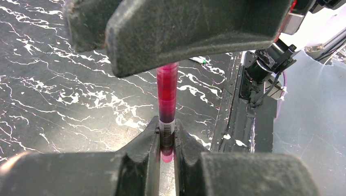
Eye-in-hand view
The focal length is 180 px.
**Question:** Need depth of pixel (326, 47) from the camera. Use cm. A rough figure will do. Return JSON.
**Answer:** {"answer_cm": 65}

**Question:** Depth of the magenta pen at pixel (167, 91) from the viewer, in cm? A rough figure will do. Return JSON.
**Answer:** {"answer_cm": 9}

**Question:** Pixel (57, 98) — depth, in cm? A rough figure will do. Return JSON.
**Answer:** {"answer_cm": 37}

